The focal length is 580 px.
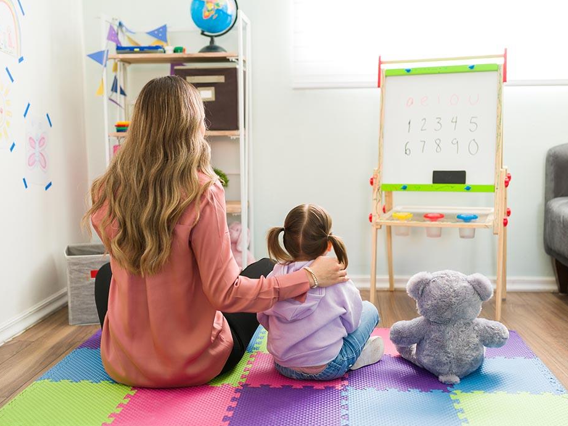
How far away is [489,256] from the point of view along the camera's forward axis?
3129mm

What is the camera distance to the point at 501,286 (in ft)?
9.05

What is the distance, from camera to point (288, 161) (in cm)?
319

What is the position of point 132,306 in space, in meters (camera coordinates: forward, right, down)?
(1.67, -0.44, 0.27)

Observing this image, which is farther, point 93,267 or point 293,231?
point 93,267

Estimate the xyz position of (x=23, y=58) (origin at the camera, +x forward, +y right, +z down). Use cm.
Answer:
(254, -114, -68)

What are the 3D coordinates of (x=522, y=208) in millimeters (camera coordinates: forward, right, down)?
(3102, 1261, -26)

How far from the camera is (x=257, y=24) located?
311 cm

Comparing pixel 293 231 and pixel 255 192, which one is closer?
pixel 293 231

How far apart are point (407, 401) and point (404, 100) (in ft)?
5.00

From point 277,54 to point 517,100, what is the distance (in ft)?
4.18

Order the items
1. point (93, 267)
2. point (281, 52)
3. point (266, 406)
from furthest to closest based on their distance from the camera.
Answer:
point (281, 52) > point (93, 267) > point (266, 406)

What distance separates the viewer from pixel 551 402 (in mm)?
1677

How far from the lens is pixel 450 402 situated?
168 centimetres

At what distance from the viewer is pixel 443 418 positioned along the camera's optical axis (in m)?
1.58

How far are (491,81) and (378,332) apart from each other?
1.25 meters

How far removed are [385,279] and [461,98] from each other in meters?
1.06

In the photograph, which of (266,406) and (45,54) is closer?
(266,406)

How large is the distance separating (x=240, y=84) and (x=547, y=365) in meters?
1.82

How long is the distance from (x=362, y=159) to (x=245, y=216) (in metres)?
0.75

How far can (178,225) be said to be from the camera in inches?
62.3

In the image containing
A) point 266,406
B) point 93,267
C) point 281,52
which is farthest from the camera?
point 281,52

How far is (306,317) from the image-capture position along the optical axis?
173 centimetres
